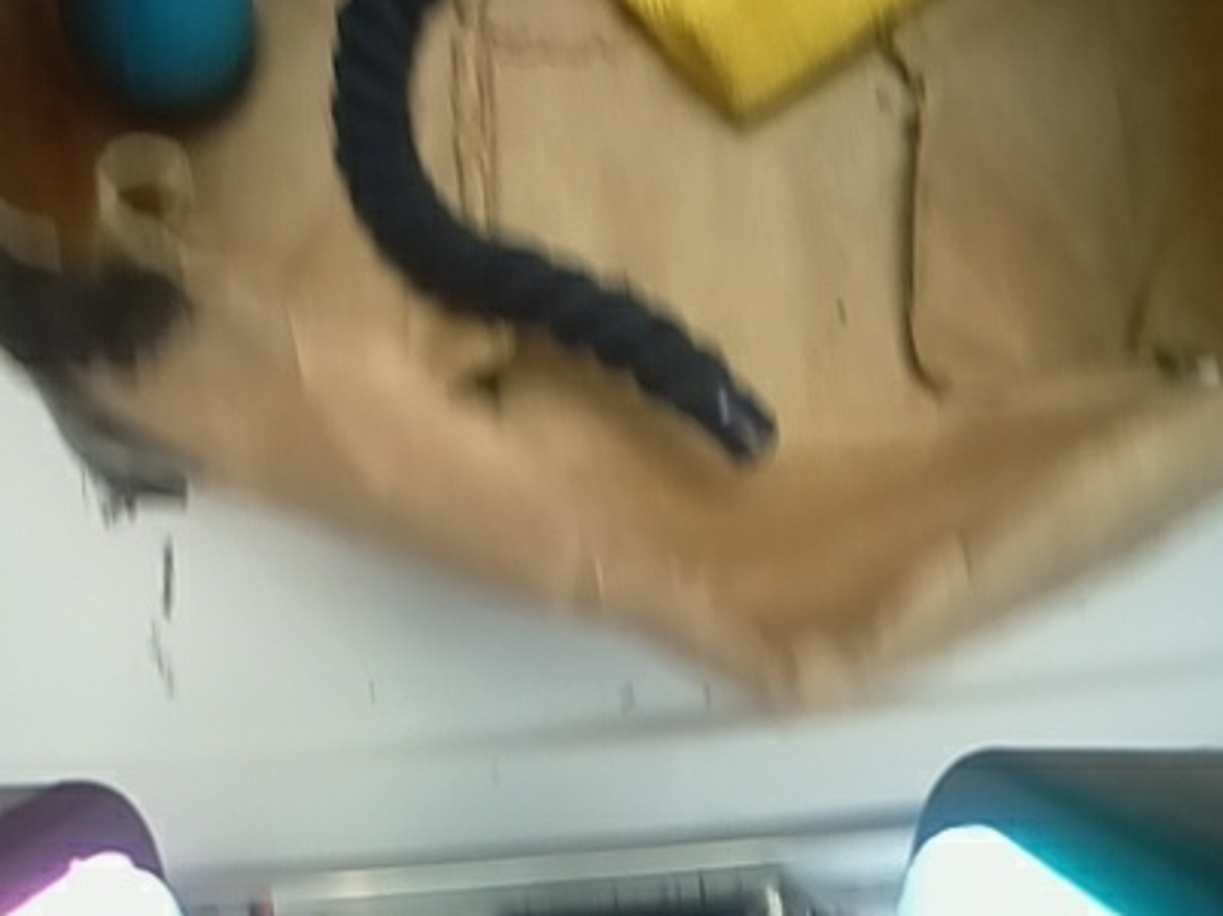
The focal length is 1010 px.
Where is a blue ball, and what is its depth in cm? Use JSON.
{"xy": [159, 4], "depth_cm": 21.1}
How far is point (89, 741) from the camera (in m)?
0.25
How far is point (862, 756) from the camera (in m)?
0.24
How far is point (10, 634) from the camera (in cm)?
25.3
